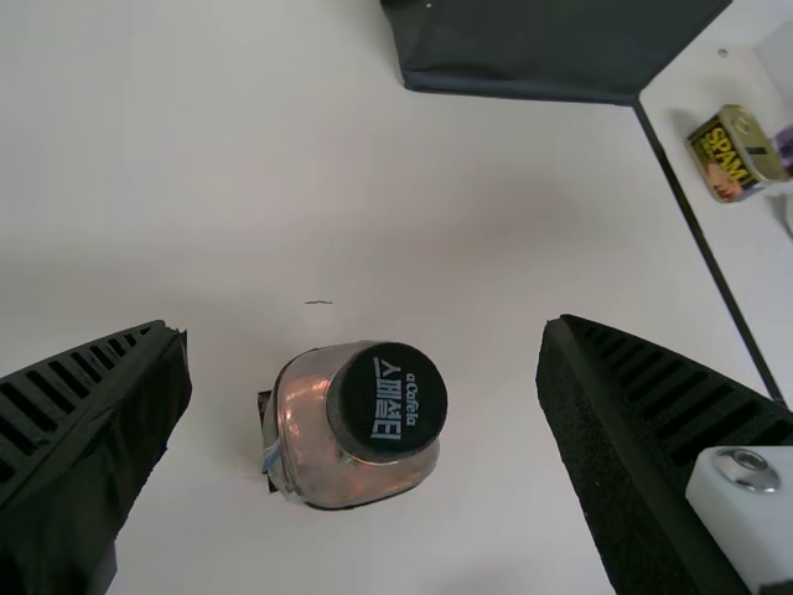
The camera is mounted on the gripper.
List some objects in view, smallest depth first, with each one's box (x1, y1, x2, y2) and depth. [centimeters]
1. black plastic sheet: [382, 0, 730, 104]; 44.6 cm
2. spam can: [688, 105, 788, 203]; 49.4 cm
3. purple object: [774, 126, 793, 171]; 54.9 cm

